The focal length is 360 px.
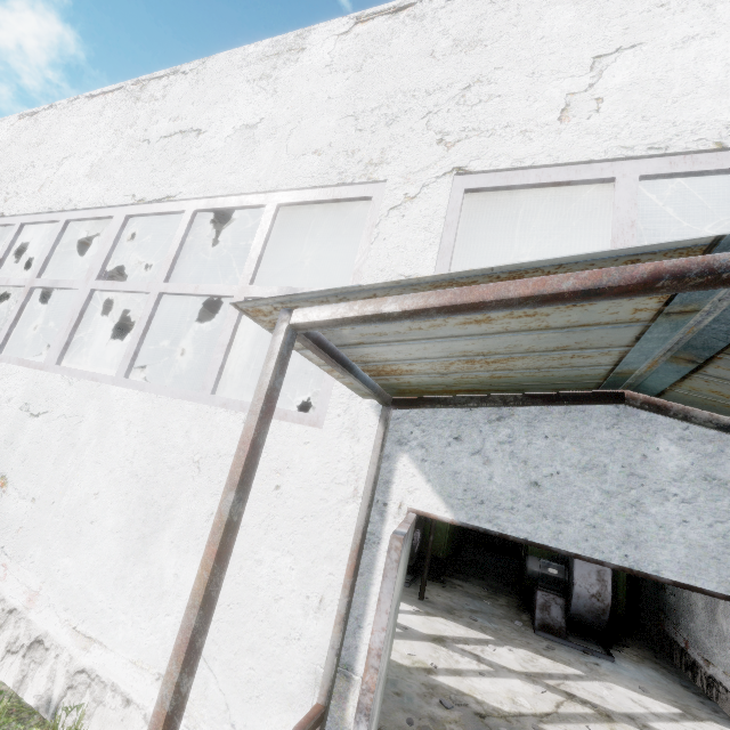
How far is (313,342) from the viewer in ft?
5.25

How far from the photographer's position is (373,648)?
1.31 m

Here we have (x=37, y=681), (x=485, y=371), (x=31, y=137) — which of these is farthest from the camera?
(x=31, y=137)

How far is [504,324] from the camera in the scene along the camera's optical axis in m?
1.49

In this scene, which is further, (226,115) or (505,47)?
(226,115)

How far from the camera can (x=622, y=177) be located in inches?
111

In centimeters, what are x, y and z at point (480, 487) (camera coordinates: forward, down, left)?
(241, 81, -77)

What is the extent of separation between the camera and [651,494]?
210 cm

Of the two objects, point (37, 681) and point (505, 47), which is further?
point (505, 47)

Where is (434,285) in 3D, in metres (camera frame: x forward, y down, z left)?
(1.25, -0.27, -0.24)

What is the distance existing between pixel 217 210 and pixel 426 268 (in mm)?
2940

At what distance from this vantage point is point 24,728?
2824mm

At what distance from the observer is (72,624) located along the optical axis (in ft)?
10.4

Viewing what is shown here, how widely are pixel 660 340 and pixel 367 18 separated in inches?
212

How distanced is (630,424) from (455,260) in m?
6.05

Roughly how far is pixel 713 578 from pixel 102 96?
10.2 m

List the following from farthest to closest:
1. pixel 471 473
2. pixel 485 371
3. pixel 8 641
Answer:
pixel 8 641 → pixel 471 473 → pixel 485 371

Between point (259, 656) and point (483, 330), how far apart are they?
269 cm

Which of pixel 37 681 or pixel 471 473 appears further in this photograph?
pixel 37 681

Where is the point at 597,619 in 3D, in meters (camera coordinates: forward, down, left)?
(7.12, 4.98, -4.53)

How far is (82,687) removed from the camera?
2.93m

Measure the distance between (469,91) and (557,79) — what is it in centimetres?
78

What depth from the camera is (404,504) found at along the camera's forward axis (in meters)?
2.54
